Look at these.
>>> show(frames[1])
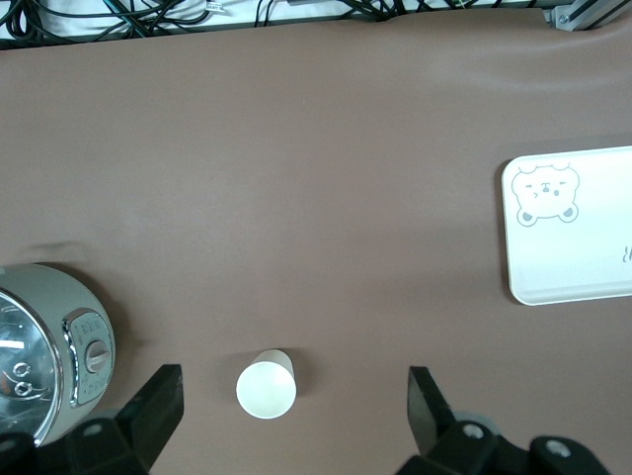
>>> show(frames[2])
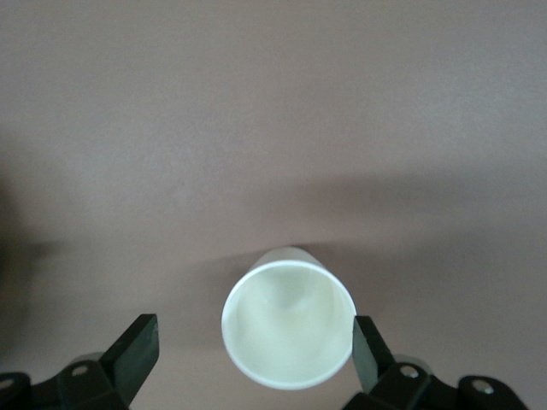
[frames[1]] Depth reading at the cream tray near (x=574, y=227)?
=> Roughly 56.9 centimeters from the viewpoint.
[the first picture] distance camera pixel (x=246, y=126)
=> 56.4 centimeters, roughly.
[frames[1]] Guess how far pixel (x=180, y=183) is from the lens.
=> Close to 56.7 centimeters.
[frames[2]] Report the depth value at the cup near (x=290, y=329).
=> The depth is 24.6 centimeters.
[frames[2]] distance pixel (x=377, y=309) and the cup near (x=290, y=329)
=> It's about 7.6 centimeters.
